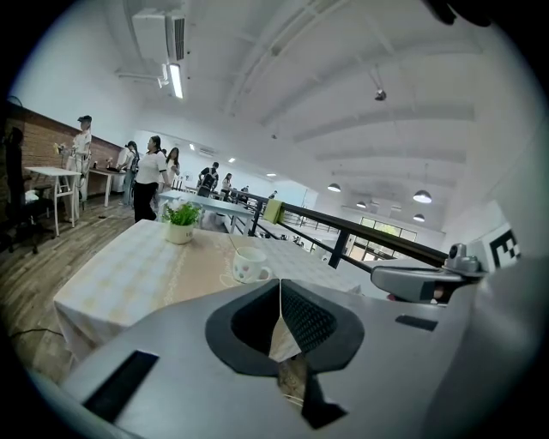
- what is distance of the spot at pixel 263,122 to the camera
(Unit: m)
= 2.64
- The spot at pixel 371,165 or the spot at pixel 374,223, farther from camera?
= spot at pixel 374,223
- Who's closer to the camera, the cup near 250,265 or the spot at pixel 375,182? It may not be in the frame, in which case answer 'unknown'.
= cup near 250,265
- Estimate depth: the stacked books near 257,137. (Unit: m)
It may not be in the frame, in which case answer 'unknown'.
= unknown
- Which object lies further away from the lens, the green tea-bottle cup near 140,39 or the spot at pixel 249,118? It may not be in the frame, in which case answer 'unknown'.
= unknown
